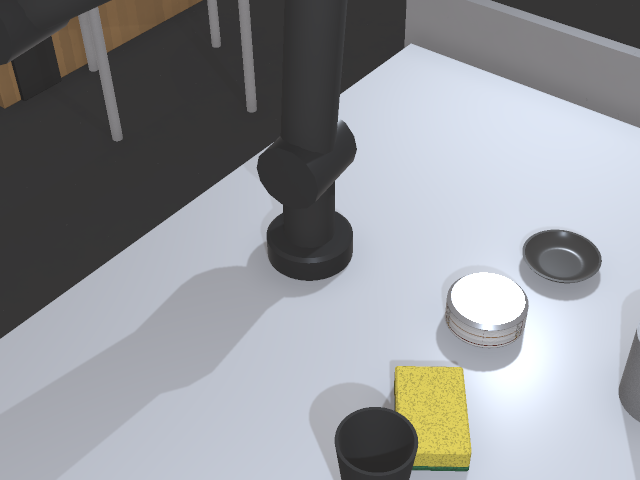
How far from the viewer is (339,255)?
1039 millimetres

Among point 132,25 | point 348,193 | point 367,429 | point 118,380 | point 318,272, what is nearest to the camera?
point 367,429

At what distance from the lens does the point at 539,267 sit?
1.06 metres

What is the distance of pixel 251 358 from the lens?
0.97m

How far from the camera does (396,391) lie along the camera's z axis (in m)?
0.90

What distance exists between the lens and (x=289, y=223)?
3.382ft

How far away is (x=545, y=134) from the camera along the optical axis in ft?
4.12

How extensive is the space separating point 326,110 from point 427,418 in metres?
0.31

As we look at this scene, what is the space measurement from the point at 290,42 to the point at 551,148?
19.34 inches

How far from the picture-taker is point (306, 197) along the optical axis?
3.184 feet

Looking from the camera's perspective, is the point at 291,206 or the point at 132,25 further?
the point at 132,25

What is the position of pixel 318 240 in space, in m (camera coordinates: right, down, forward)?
(-0.002, 0.001, 1.038)

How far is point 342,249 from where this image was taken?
1.04 m

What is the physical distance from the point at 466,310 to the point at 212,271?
29.4 centimetres

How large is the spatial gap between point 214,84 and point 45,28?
1869mm

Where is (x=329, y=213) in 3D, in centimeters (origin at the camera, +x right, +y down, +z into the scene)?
(1.0, -2.9, 102.4)

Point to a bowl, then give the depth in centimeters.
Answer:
(561, 256), 107.0 centimeters

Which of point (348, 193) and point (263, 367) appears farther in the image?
point (348, 193)
